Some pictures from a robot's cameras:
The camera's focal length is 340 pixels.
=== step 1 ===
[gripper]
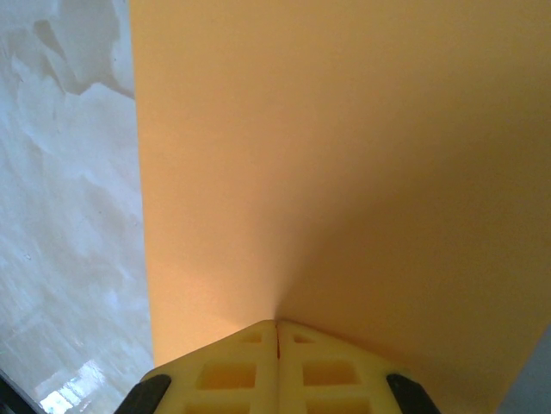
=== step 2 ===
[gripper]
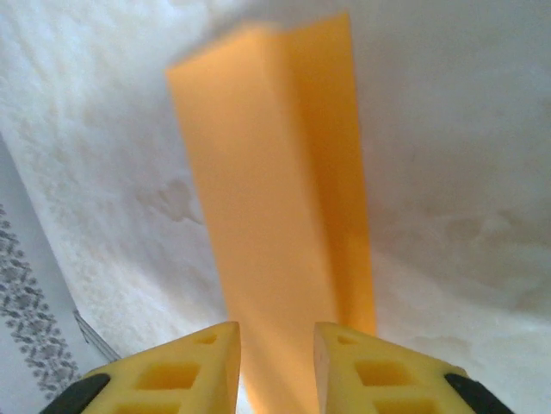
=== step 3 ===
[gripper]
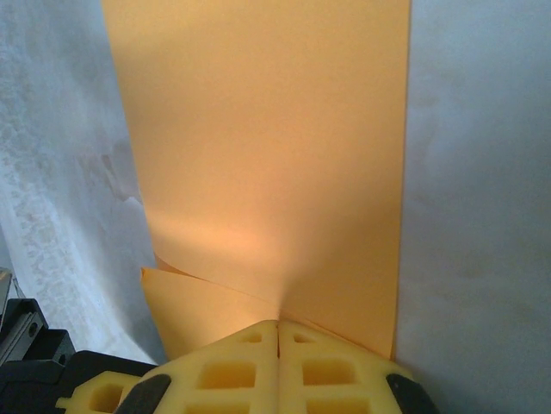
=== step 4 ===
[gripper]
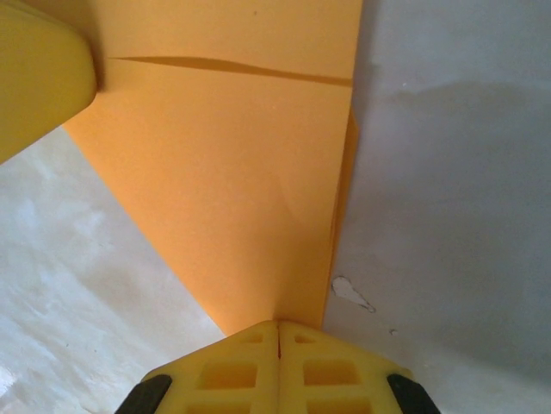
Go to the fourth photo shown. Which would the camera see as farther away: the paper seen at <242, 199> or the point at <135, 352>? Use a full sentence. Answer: Checking the paper seen at <242, 199> against the point at <135, 352>, the farther from the camera turns out to be the point at <135, 352>.
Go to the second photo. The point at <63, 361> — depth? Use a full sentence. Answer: The distance between the lens and the point at <63, 361> is 69.3 cm.
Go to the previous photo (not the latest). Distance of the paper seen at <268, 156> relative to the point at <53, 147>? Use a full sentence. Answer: Measured point to point, the point at <53, 147> and the paper seen at <268, 156> are 19.2 cm apart.
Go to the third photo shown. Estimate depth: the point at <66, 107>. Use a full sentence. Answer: Measured from the camera, the point at <66, 107> is 17.4 cm away.
